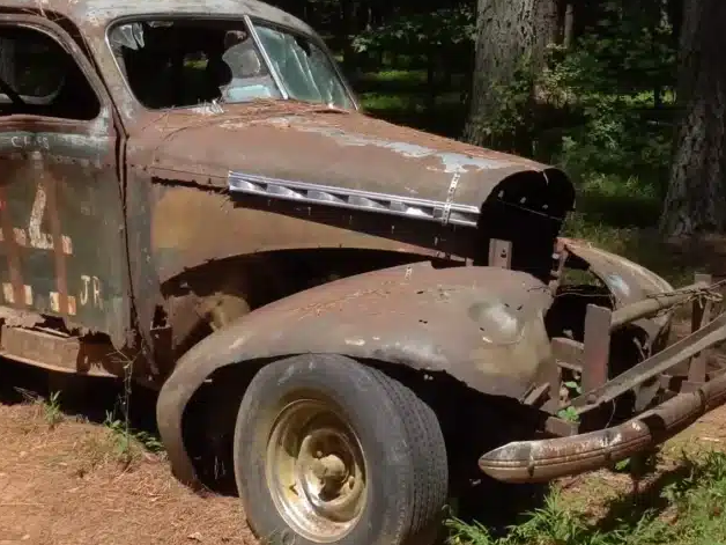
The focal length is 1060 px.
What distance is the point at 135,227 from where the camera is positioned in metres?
4.57

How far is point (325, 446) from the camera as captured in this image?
4.01 metres

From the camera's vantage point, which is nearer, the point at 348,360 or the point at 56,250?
the point at 348,360

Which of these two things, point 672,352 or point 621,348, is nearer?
point 672,352

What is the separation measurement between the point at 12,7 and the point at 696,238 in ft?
18.3

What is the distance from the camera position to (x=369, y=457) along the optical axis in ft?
12.1

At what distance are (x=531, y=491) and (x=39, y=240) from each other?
2507 mm

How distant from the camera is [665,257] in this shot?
26.7ft

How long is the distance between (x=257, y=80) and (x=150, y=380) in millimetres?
1540

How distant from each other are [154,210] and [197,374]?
819mm

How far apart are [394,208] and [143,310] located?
1.25m

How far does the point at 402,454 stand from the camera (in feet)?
11.9

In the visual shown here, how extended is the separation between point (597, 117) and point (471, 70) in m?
3.75

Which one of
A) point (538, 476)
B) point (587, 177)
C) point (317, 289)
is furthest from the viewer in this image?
point (587, 177)

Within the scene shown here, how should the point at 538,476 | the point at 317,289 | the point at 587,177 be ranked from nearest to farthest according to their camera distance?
the point at 538,476, the point at 317,289, the point at 587,177

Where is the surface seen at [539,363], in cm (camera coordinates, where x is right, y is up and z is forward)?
(60, -32, 370)

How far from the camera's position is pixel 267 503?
4029 mm

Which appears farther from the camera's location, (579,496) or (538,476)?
(579,496)

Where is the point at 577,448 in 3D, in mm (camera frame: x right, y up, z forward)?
(707, -582, 3564)

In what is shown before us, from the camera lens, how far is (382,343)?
3.70 meters

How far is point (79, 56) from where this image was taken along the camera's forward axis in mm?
4764

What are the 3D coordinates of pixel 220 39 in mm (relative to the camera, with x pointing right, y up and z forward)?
(-709, 1155, 5236)

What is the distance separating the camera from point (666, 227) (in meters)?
8.65
